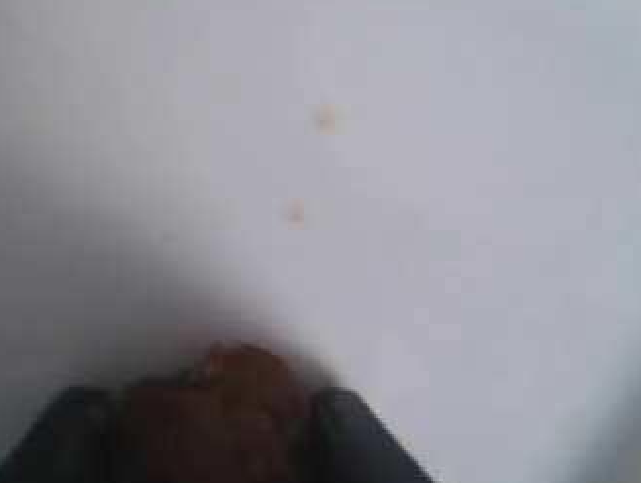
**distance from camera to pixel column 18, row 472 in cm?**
9.2

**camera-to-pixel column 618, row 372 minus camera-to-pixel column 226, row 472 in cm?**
2.6

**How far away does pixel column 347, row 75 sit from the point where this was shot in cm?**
11.4

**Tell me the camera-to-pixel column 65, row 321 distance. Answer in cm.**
11.9

